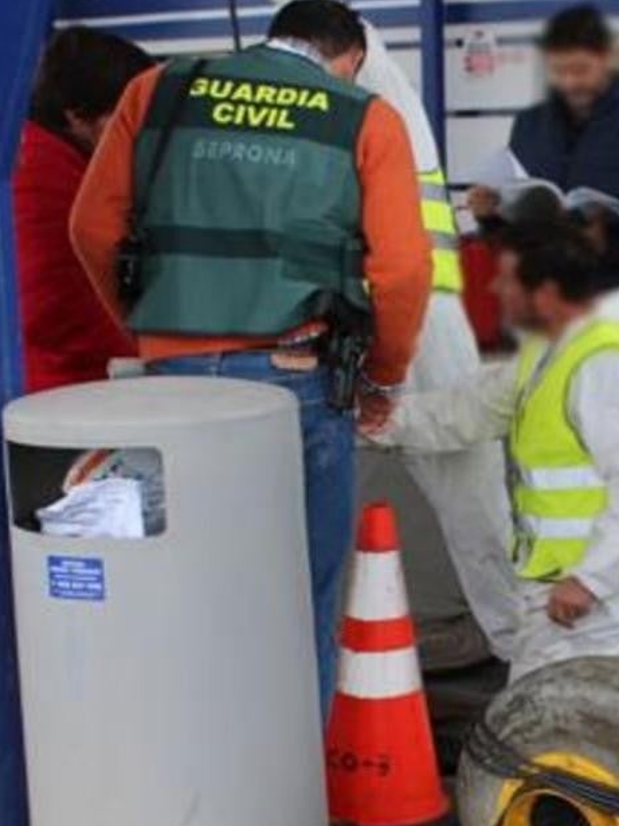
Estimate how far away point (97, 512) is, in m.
2.736
